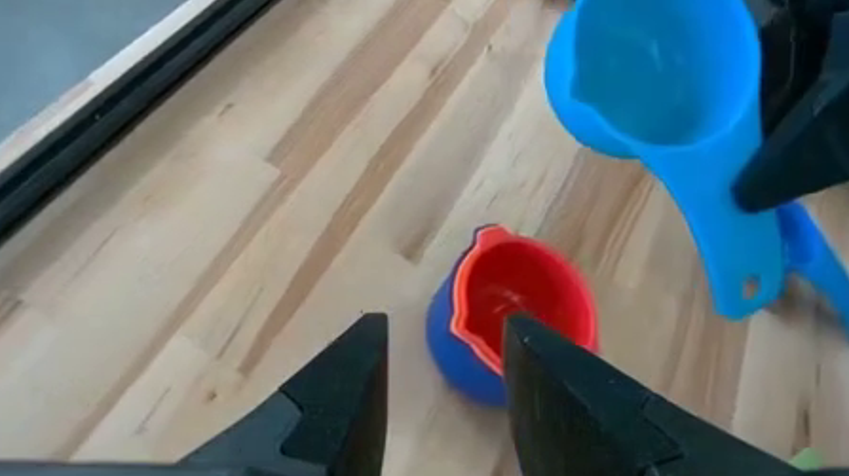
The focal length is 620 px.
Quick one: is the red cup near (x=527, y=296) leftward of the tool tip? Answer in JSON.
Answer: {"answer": false}
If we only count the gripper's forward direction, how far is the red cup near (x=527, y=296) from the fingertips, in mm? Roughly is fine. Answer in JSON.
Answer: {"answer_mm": 227}
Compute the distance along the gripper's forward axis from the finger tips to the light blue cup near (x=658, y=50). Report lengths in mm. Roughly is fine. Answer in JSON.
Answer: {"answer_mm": 135}
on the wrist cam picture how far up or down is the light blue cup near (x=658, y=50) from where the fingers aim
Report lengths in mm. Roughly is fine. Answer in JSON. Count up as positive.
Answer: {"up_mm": 43}
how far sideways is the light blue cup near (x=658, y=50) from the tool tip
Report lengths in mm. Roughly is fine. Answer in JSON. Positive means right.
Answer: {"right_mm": 83}
